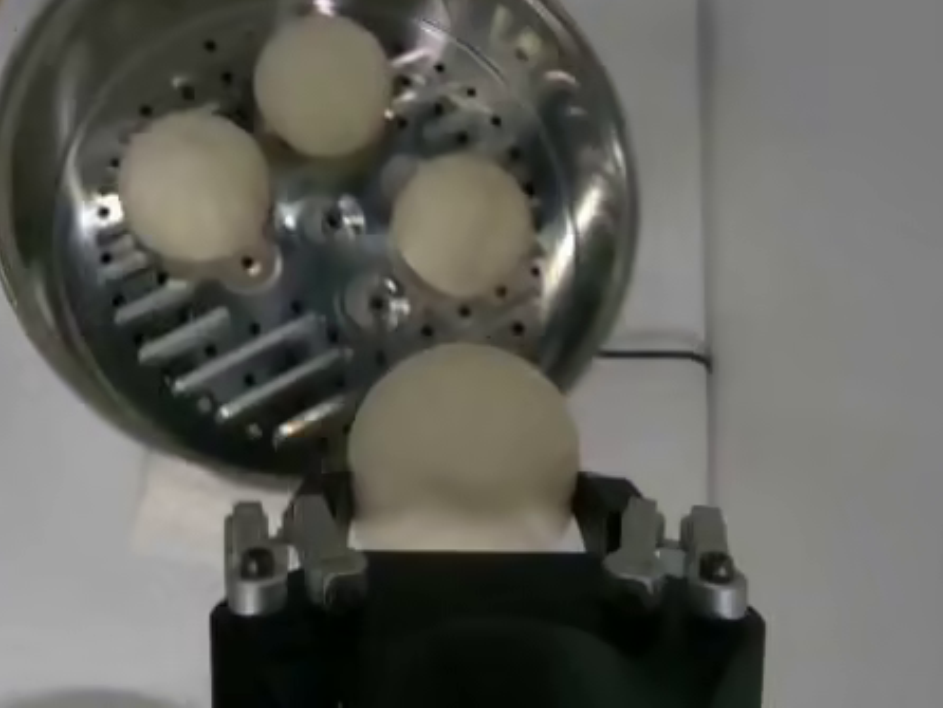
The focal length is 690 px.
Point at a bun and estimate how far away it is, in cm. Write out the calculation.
Location: (464, 449)
Opposite edges: (347, 448), (580, 448)
Size in the image = 580 - 347 = 233 px
Physical size ≈ 7.6 cm
Depth = focal length · physical size / size in the image = 690 · 7.6 / 233 = 22.5 cm
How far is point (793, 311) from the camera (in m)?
0.485
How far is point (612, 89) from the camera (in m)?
0.347
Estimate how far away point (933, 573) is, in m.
0.353
